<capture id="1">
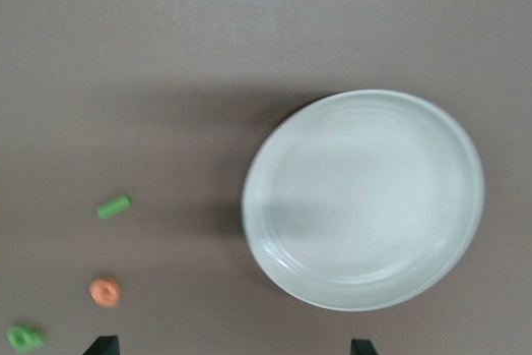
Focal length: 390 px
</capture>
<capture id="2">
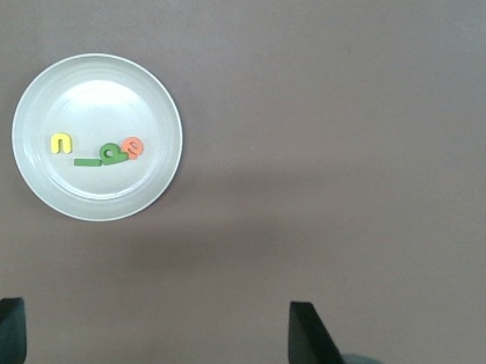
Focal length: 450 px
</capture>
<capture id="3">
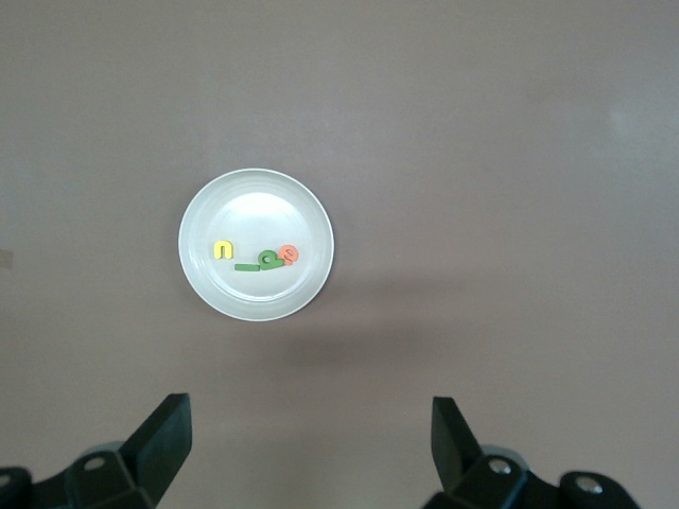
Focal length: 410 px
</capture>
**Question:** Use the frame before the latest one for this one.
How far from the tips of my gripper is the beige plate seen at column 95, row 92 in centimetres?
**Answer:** Roughly 41.1 cm

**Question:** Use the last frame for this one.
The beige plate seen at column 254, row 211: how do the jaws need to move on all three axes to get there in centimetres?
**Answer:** Left: 10.2 cm, up: 7.4 cm, forward: 39.2 cm

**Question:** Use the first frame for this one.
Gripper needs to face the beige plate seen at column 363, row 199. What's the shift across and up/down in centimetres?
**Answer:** Right: 10.0 cm, up: 4.2 cm

